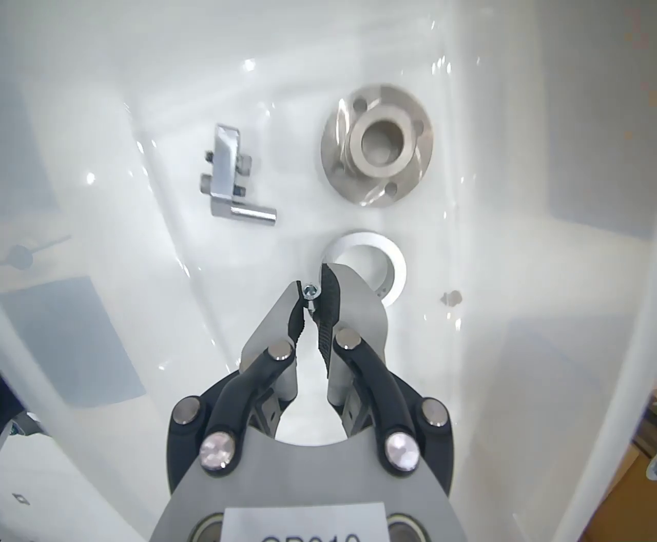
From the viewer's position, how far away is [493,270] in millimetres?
158

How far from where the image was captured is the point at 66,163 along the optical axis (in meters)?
0.143

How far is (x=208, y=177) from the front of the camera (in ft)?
0.430

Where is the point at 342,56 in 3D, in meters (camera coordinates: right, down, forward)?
(0.011, -0.109, 0.125)

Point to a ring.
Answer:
(397, 267)

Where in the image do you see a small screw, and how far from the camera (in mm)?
[310, 292], 119 mm

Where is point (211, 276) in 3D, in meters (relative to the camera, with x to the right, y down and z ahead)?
(-0.076, 0.009, 0.168)

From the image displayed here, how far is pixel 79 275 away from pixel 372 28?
24.1 cm

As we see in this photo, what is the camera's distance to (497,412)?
7.65 inches

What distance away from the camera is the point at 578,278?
15.9 cm

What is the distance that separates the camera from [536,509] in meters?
0.241

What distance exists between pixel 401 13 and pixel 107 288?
248 mm

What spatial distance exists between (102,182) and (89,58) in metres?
0.070

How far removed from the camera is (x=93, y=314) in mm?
177

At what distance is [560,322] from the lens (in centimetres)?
16.8

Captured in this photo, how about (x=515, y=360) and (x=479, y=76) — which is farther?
(x=515, y=360)

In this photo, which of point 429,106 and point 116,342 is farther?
point 116,342

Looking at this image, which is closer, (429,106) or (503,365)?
(429,106)

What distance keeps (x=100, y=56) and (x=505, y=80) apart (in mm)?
225
